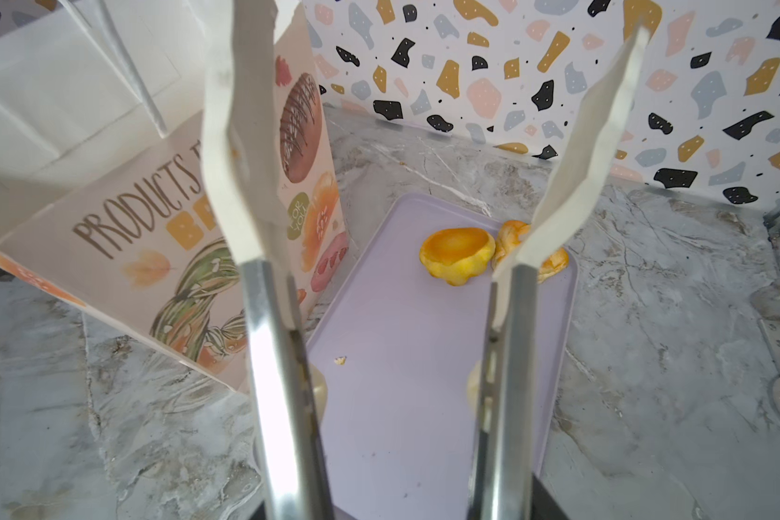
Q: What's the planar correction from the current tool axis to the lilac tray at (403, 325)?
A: Left 0.1 cm and down 13.1 cm
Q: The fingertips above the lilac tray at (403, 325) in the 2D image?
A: No
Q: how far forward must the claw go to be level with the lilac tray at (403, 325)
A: Approx. 25.6 cm
